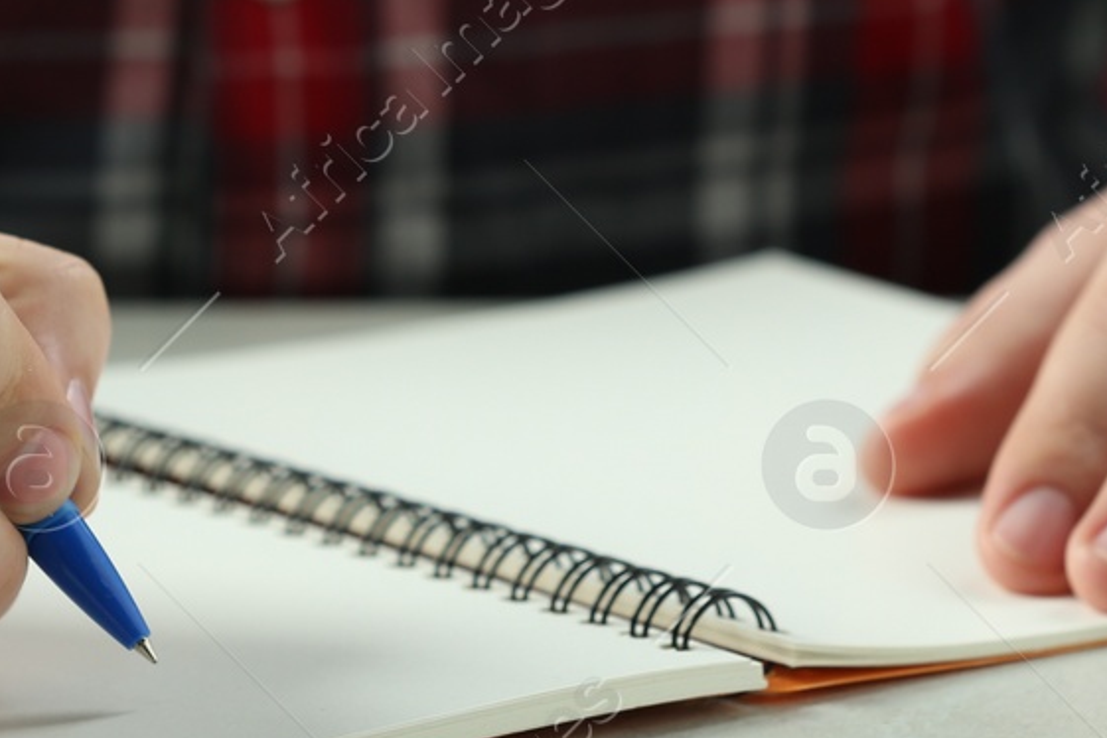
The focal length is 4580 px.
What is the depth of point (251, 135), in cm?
83.4
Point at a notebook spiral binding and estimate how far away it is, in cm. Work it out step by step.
Location: (435, 533)
Edges: (107, 439), (770, 628)
Size in the image = √((770 − 107)² + (628 − 439)²) = 689 px
Real size ≈ 8.6 cm
Distance from the camera = focal length × real size ÷ size in the image = 4580 × 8.6 ÷ 689 = 57.2 cm
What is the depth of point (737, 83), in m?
0.861
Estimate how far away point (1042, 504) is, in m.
0.587
